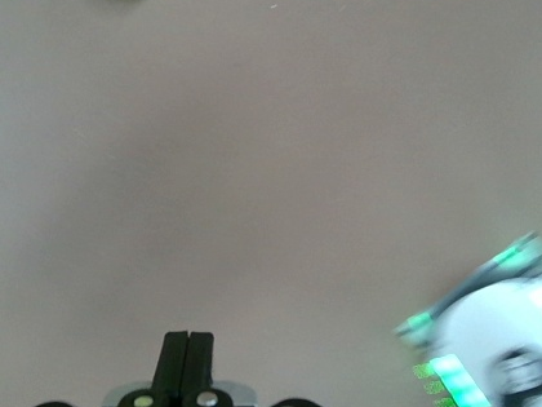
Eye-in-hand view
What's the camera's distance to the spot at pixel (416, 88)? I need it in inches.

The camera is 20 inches from the spot at pixel (416, 88).

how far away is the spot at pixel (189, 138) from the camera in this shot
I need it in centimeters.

Somewhere near 49 centimeters.

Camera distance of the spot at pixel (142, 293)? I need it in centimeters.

It's 57 centimeters away.

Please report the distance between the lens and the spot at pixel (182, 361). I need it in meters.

I'd say 0.14 meters.

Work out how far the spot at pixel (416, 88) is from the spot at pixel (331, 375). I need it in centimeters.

Estimated: 39 centimeters.

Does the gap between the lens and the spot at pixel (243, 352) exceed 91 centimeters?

no

